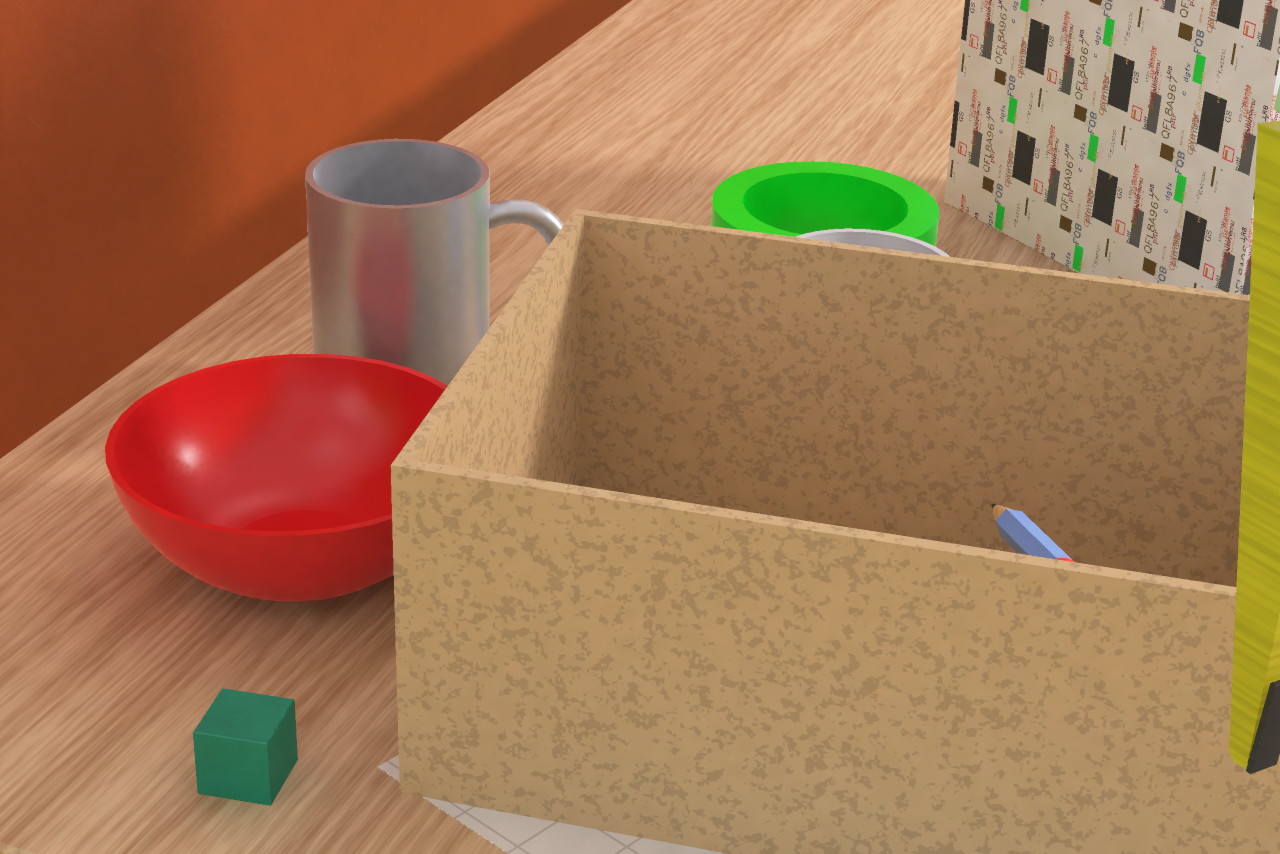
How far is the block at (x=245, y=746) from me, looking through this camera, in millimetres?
689

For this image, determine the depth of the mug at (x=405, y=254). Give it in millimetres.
864

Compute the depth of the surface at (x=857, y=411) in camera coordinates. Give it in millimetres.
824

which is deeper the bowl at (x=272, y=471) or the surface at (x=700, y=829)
bowl at (x=272, y=471)

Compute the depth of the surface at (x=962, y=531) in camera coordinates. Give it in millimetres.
837

